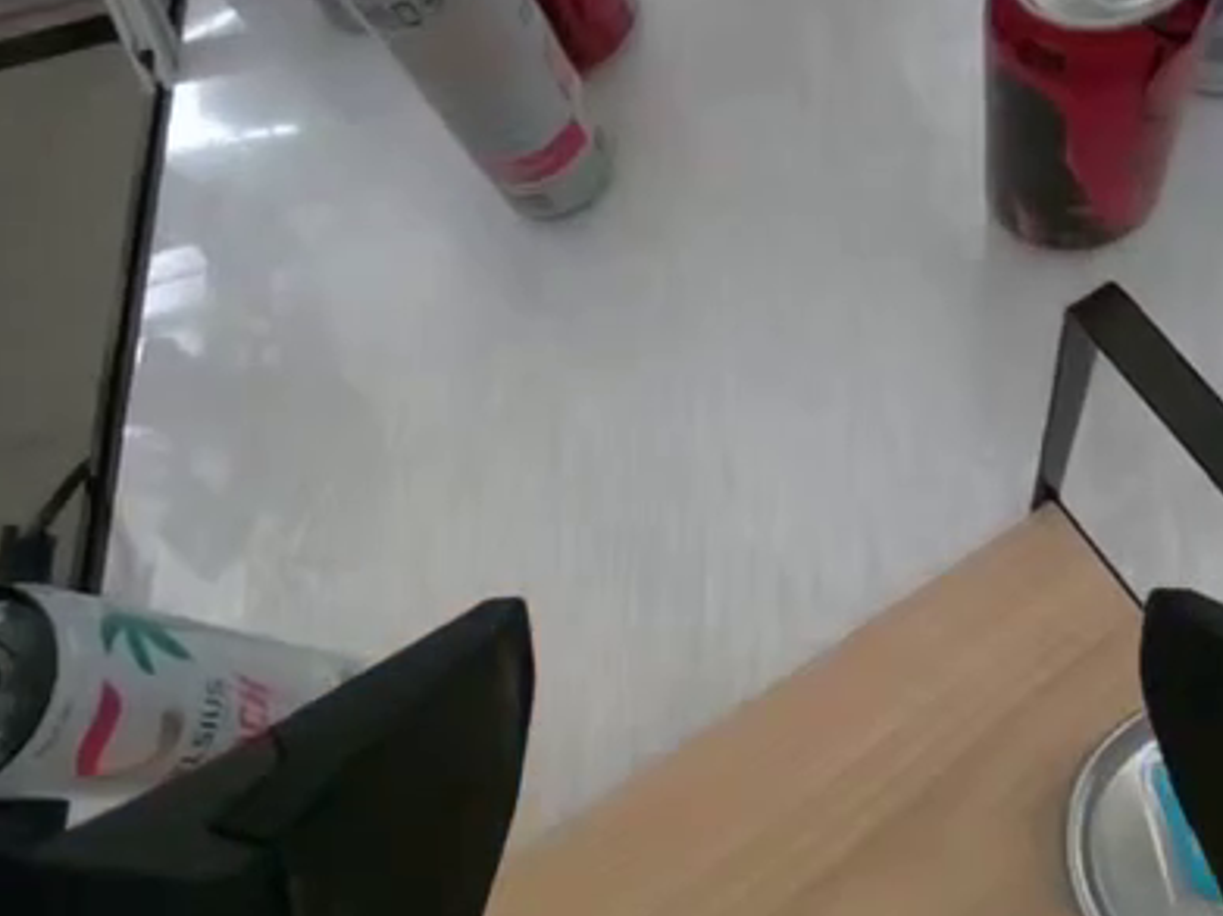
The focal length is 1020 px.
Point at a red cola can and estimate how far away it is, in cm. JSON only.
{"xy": [1099, 1], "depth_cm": 27.8}
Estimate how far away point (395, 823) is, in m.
0.070
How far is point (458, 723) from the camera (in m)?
0.081
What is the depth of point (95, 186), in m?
1.675
